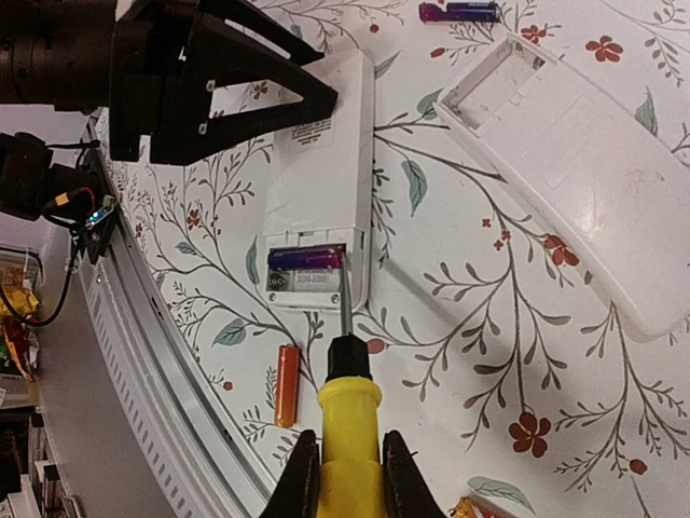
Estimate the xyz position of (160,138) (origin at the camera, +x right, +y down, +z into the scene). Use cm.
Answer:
(-7.9, -5.0, 13.6)

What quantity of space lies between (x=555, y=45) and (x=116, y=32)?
18.3cm

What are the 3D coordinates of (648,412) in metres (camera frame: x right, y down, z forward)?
(0.112, 0.058, 0.096)

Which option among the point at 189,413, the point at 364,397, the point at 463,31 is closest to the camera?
the point at 364,397

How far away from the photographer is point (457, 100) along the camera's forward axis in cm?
15.0

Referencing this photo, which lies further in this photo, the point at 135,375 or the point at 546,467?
the point at 135,375

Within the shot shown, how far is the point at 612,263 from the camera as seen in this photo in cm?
10.0

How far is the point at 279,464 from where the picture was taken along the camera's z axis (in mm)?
179

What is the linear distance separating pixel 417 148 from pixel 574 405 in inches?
5.08

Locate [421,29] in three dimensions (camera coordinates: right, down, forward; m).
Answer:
(0.040, -0.124, 0.172)

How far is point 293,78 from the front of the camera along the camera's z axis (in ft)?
0.480

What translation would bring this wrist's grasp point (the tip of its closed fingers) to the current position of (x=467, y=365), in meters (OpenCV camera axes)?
(0.047, -0.009, 0.045)

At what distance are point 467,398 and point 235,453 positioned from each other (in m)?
0.147

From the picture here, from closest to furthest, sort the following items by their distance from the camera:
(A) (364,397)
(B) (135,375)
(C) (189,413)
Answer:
1. (A) (364,397)
2. (C) (189,413)
3. (B) (135,375)

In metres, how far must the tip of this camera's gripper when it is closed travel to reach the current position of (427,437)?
0.063

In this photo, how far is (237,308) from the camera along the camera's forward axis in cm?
21.2

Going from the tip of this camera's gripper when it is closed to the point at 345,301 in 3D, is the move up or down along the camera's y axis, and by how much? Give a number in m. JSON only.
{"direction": "up", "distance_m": 0.036}

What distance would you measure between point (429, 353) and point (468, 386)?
0.022 metres

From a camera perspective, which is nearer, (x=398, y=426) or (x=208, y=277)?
(x=398, y=426)

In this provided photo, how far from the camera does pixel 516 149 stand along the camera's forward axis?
0.122 meters

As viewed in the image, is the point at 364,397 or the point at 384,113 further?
the point at 384,113

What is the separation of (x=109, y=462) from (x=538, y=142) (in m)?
0.450

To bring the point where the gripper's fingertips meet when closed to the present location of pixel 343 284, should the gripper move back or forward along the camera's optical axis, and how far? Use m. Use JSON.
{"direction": "forward", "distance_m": 0.049}

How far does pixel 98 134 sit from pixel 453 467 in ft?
1.891

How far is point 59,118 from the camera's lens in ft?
1.489

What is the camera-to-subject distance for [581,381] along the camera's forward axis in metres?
0.113

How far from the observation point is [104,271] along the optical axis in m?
0.331
